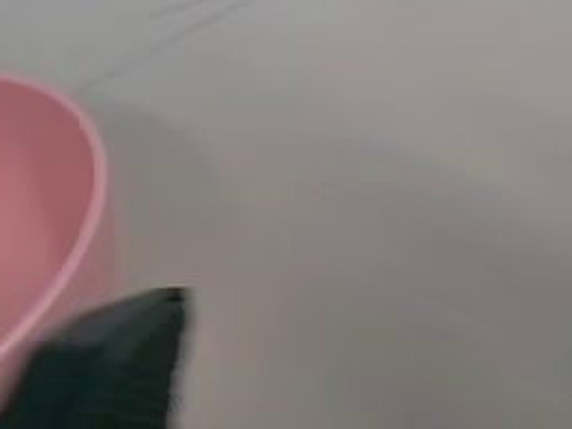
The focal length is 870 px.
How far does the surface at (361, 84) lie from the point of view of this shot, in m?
0.293
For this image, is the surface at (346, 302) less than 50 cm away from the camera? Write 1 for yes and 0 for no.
1
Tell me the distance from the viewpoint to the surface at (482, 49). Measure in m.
0.293
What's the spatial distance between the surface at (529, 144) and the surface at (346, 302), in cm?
7.7
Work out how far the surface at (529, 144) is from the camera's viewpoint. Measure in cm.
25.2
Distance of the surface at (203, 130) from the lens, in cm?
28.9
